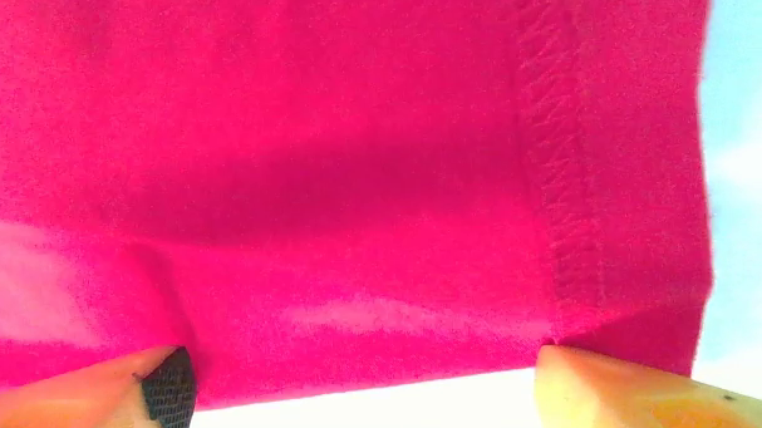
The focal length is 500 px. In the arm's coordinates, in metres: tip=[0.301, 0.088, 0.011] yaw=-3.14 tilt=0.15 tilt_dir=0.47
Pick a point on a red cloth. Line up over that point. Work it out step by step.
Red cloth: at (335, 103)
Spot straight below the gripper: (367, 342)
Gap right in the picture ≈ -0.006 m
Gap up in the picture ≈ 0.048 m
Picture right, in the arm's axes = (cos(yaw), sin(yaw)) = (cos(-3.14), sin(-3.14)) = (-1.000, -0.002)
Picture up, in the arm's axes = (-sin(yaw), cos(yaw)) = (0.002, -1.000)
Move = gap right * picture right + gap up * picture up = -0.006 * (-1.000, -0.002) + 0.048 * (0.002, -1.000) = (0.006, -0.048) m
Target = tip + move = (0.301, 0.088) + (0.006, -0.048) = (0.307, 0.040) m
Length of the move = sqrt(0.006^2 + (-0.048)^2) = 0.048 m
Lined up before moving (within 0.02 m)? 0.048 >= 0.02, so no
